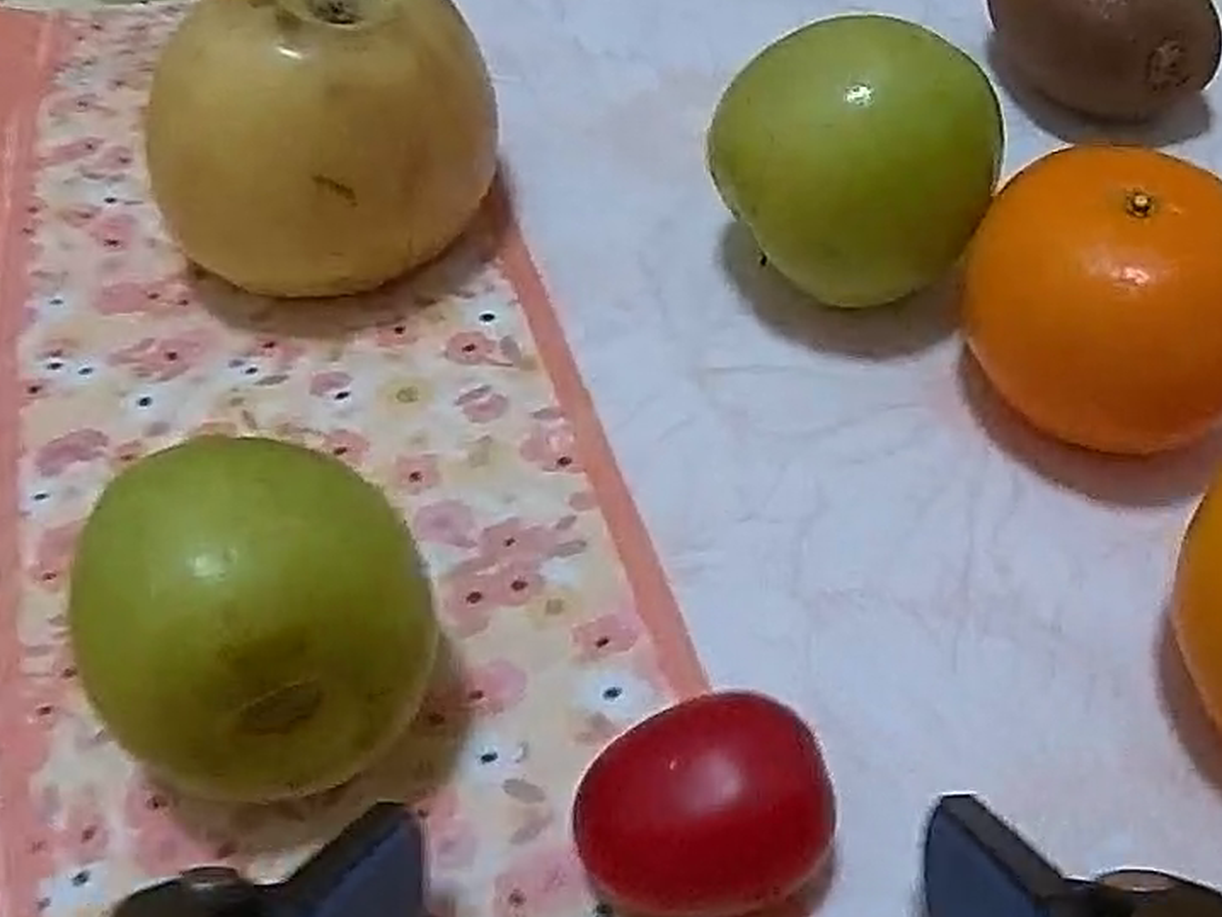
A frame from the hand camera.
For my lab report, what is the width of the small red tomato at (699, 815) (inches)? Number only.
1.3

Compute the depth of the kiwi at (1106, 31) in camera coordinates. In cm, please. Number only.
25.7

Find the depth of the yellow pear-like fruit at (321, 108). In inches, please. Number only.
8.3

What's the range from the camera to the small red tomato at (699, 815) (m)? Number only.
0.160

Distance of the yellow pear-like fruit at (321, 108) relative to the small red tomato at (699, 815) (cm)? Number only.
13.8

